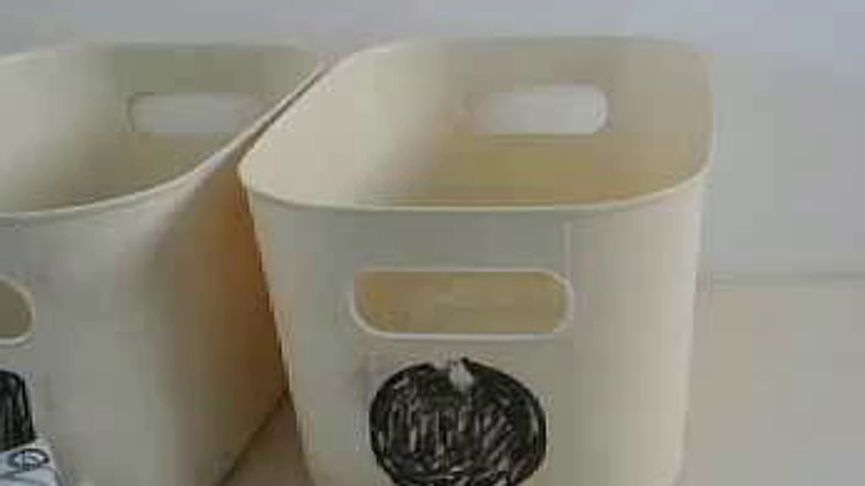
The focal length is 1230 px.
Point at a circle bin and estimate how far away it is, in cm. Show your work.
Pixel: (494, 372)
Endpoints: (270, 284), (694, 284)
Apparent size = 694 − 270 = 424 px
Actual size ≈ 15.6 cm
Distance from the camera = focal length × actual size / apparent size = 1230 × 15.6 / 424 = 45.3 cm
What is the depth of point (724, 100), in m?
0.65
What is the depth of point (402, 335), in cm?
44.5
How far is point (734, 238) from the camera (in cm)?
68.7
